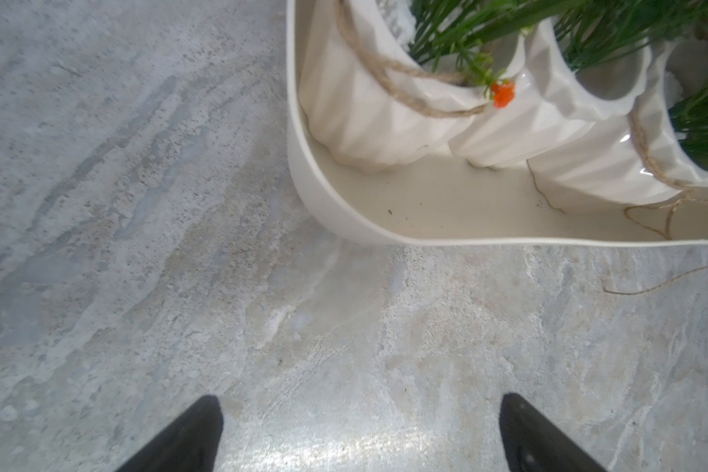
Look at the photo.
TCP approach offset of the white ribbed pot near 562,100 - 89 millimetres
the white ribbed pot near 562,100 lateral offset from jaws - 96 millimetres right
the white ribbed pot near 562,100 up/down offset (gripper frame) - 82 millimetres up
